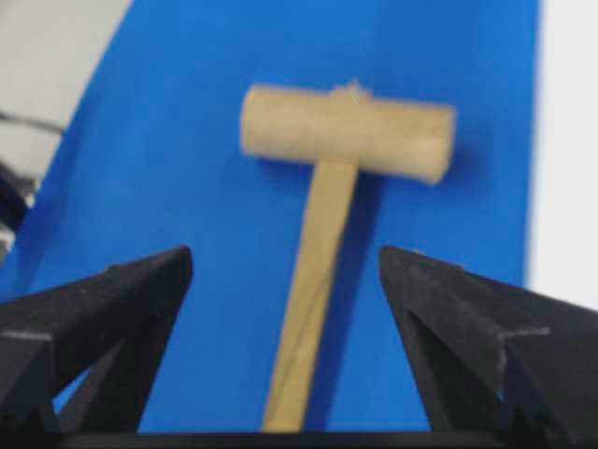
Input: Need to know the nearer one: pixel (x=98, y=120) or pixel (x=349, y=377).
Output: Pixel (x=349, y=377) is closer to the camera.
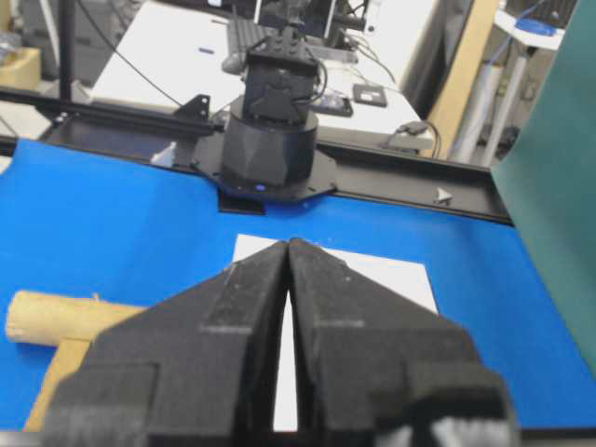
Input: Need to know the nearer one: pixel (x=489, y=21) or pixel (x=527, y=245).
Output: Pixel (x=527, y=245) is closer to the camera.
